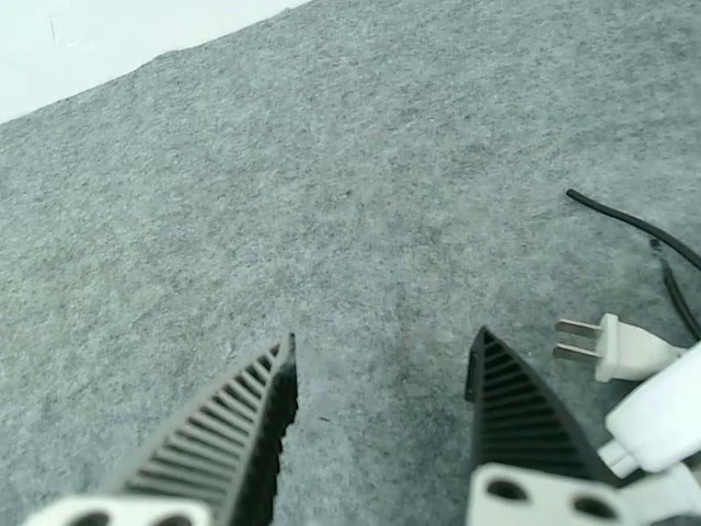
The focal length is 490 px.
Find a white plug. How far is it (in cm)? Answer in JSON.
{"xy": [627, 353], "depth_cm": 15.1}
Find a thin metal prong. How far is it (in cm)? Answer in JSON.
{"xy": [573, 353], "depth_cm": 16.3}
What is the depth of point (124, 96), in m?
0.316
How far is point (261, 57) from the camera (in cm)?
29.9
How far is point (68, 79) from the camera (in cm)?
33.3
